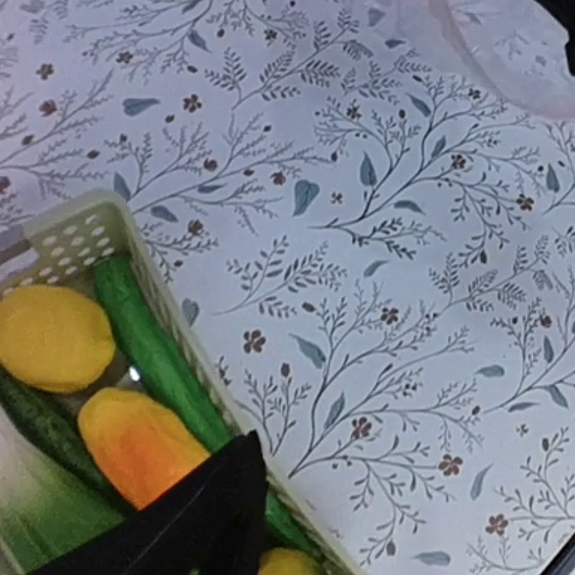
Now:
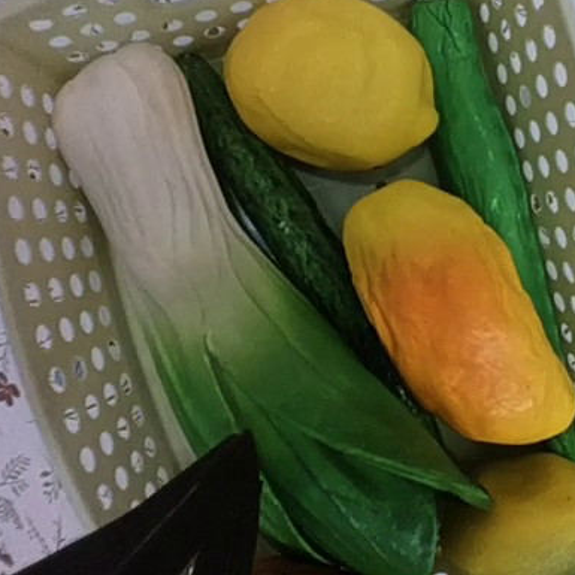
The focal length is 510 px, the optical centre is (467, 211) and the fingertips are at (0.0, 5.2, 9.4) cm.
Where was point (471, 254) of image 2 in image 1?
[141, 425]
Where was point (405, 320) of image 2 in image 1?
[120, 472]
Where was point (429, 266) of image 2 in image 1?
[120, 438]
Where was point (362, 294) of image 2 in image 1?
[97, 463]
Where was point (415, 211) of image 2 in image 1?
[106, 406]
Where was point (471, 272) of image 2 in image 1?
[144, 435]
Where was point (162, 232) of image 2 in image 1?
out of view
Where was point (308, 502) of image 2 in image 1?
out of view
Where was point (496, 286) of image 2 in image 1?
[163, 440]
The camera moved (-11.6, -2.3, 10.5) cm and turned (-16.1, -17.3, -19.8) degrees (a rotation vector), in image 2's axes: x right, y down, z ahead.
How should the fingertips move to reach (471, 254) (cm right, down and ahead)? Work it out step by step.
In image 1: (141, 425)
Lens distortion: too large to triangulate
Depth: about 17.2 cm
Right of the camera = (x - centre x) * depth / focal length = (471 - 467) * 17.2 / 510 = 0.1 cm
Down from the camera = (y - centre y) * depth / focal length = (254 - 211) * 17.2 / 510 = 1.5 cm
From the fingertips = (right, down, depth) - fingertips = (0.1, 1.5, 17.2) - (0.0, 5.2, 9.4) = (0.1, -3.7, 7.8) cm
If I closed now, would that point be between the fingertips? no
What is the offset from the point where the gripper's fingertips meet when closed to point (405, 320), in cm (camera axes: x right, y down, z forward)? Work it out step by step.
In image 1: (120, 472)
Lens distortion: too large to triangulate
Depth: about 16.9 cm
Right of the camera = (x - centre x) * depth / focal length = (405 - 467) * 16.9 / 510 = -2.1 cm
Down from the camera = (y - centre y) * depth / focal length = (320 - 211) * 16.9 / 510 = 3.6 cm
From the fingertips = (right, down, depth) - fingertips = (-2.1, 3.6, 16.9) - (0.0, 5.2, 9.4) = (-2.1, -1.6, 7.5) cm
If I closed now, would that point be between the fingertips? no
